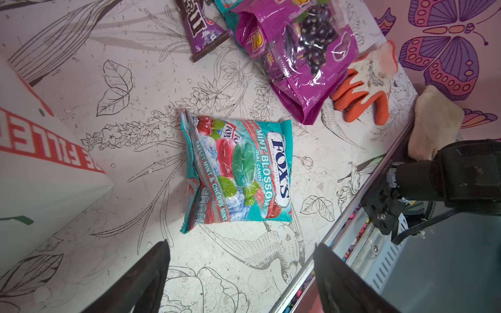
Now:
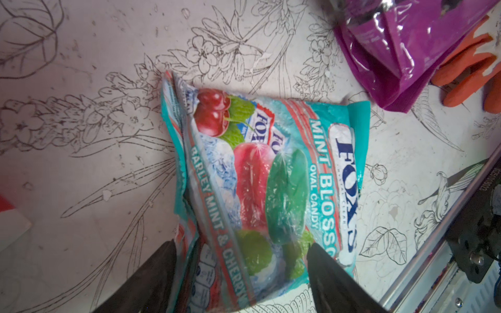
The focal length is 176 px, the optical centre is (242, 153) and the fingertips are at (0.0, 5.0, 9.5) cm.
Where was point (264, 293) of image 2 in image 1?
[234, 210]
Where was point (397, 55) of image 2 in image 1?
[297, 96]
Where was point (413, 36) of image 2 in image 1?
[303, 87]
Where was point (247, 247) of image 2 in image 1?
[223, 184]
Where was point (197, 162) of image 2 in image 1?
[198, 147]
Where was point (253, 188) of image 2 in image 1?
[225, 158]
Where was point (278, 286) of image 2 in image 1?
[240, 207]
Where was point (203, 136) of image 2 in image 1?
[201, 135]
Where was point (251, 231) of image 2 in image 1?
[225, 177]
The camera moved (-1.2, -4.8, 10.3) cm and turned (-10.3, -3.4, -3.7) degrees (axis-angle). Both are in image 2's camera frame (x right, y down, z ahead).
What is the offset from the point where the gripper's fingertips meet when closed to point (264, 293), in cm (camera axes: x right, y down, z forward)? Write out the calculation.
Match in image 1: (234, 210)
Lens distortion: small
Without the rotation = (234, 210) rotated by (10.3, 3.4, 3.7) degrees = (242, 176)
Parallax in y = 176 - 293 = -117 px
Pixels from centre = 176 - 153 = 23 px
Depth = (focal length * move down - pixels from centre * move ahead) / parallax = (176 * (-4.8) - 23 * 10.3) / (-117) = (-844.8 - 236.9) / (-117) = -1081.7 / (-117) = 9.2 cm
Right of the camera: about 1.2 cm
Down from the camera: about 6.9 cm
Offset = (right, down, depth) - fingertips = (1.2, 6.9, 9.2) - (0.0, 5.0, 9.5) = (1.2, 1.9, -0.3) cm
Between the fingers? maybe
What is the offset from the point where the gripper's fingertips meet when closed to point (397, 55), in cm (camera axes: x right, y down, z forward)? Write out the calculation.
Match in image 1: (297, 96)
Lens distortion: small
Without the rotation = (297, 96) rotated by (10.3, 3.4, 3.7) degrees = (319, 61)
Parallax in x = 319 - 397 = -78 px
Pixels from centre = 319 - 242 = 77 px
Depth = (focal length * move right - pixels from centre * move ahead) / parallax = (176 * (-1.2) - 77 * 10.3) / (-78) = (-211.2 - 793.1) / (-78) = -1004.3 / (-78) = 12.9 cm
Right of the camera: about 11.5 cm
Down from the camera: about -6.8 cm
Offset = (right, down, depth) - fingertips = (11.5, -6.8, 12.9) - (0.0, 5.0, 9.5) = (11.5, -11.8, 3.4) cm
Between the fingers? no
